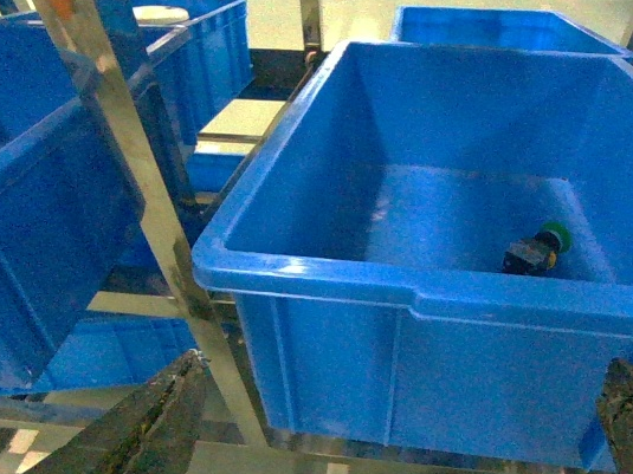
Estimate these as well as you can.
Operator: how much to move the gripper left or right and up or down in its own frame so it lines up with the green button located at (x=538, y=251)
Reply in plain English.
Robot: The alignment correction needed for the green button located at (x=538, y=251) in the gripper's own frame is 17.1 cm right and 16.3 cm down.
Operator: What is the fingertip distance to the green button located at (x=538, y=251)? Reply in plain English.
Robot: Straight-line range from the fingertips to the green button located at (x=538, y=251): 42.3 cm.
